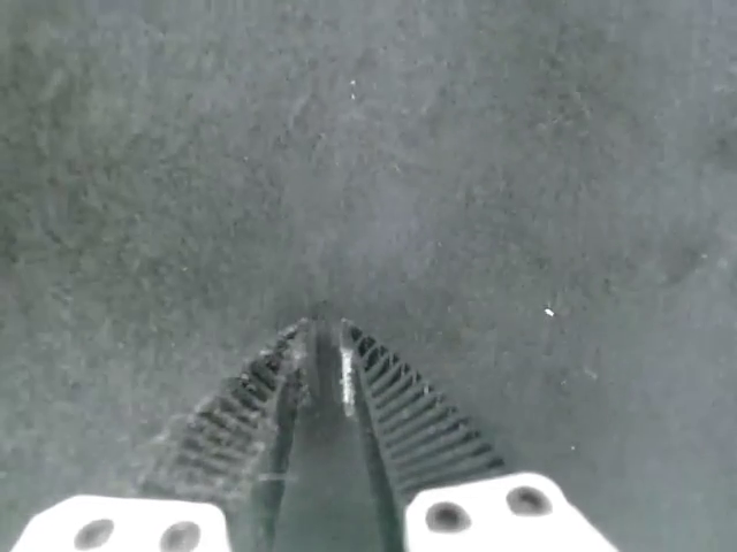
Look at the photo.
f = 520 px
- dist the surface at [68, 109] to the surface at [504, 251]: 0.117 m
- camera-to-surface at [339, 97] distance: 0.136 m
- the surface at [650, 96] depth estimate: 0.150 m
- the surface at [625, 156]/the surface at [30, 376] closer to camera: the surface at [30, 376]
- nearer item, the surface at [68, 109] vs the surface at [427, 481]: the surface at [427, 481]
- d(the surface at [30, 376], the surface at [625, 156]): 0.168 m
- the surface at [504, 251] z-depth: 0.146 m
